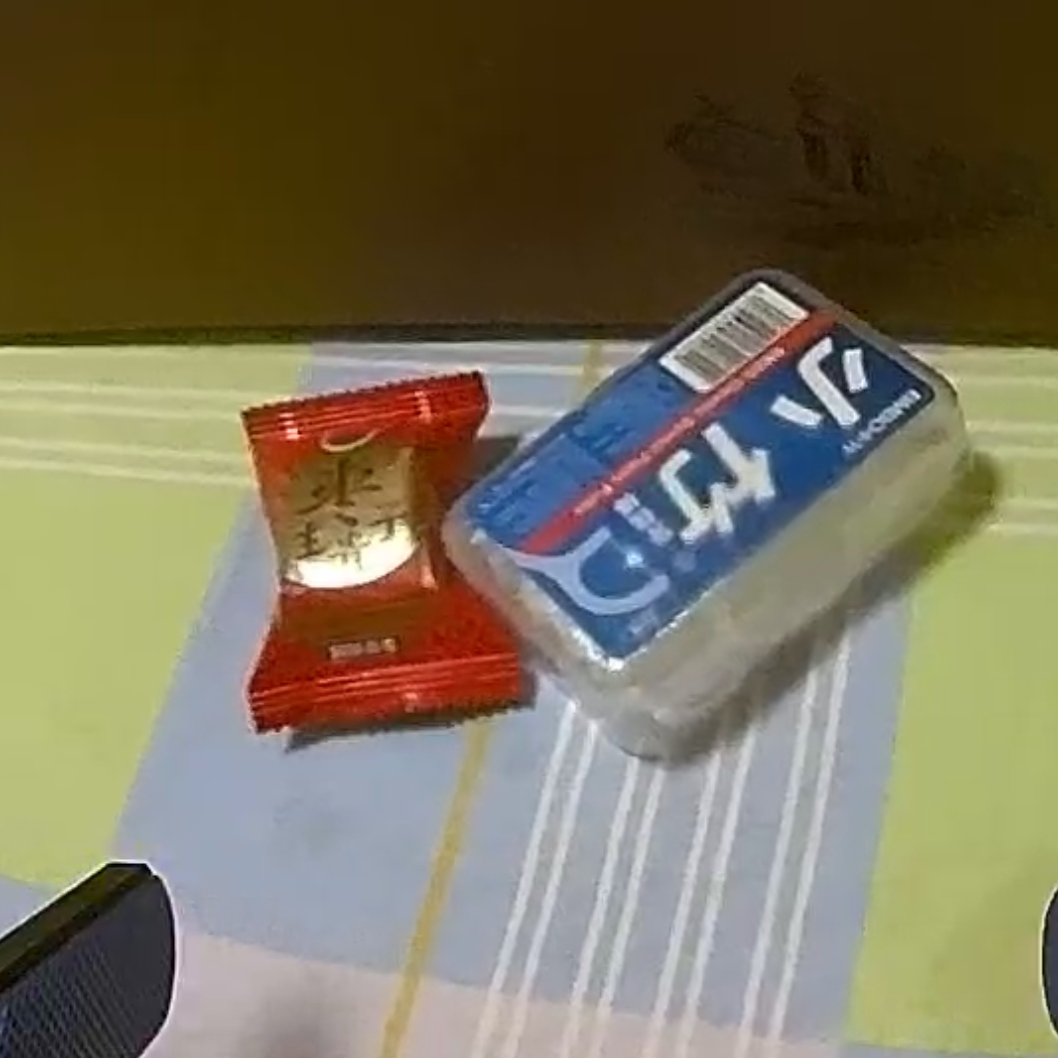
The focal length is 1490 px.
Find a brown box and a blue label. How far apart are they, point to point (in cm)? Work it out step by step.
Brown box: at (100, 84), depth: about 27.3 cm
Blue label: at (652, 495), depth: about 25.8 cm
Offset in the image plane: about 13.6 cm
Depth offset = 27.3 - 25.8 = 1.5 cm
Total distance = sqrt(offset in the image plane^2 + depth offset^2) = sqrt(13.6^2 + 1.5^2) = 13.7 cm
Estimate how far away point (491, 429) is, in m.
0.32
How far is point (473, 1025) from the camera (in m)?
0.24
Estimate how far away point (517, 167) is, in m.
0.28
